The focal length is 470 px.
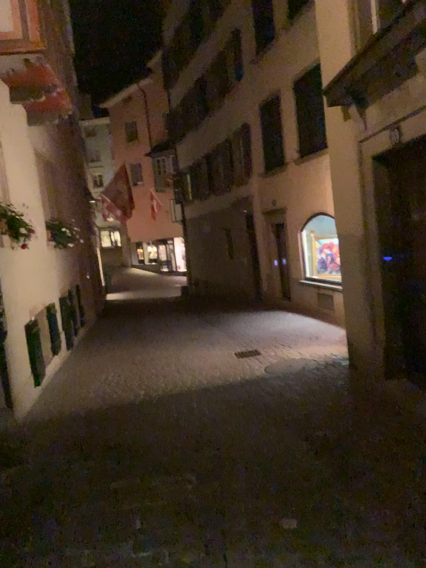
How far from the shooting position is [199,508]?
2.92 meters

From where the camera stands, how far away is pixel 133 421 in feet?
15.6

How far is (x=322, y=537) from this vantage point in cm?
248

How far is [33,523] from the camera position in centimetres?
296

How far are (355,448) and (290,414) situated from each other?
94 centimetres

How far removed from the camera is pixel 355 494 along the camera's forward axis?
2869 millimetres

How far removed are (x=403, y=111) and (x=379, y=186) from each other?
0.89 meters

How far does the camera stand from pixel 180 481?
10.8 feet

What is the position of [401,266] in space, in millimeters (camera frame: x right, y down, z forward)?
(1908, -116, 4770)

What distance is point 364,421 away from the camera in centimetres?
402

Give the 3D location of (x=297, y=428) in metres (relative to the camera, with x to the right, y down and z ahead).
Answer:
(0.73, 1.29, 4.06)

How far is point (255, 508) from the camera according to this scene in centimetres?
284

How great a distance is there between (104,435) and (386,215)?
343 cm

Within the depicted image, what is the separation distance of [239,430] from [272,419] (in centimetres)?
35

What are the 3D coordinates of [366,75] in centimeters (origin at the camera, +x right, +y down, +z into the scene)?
(135, -177, 414)

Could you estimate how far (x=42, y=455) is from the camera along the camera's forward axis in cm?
405
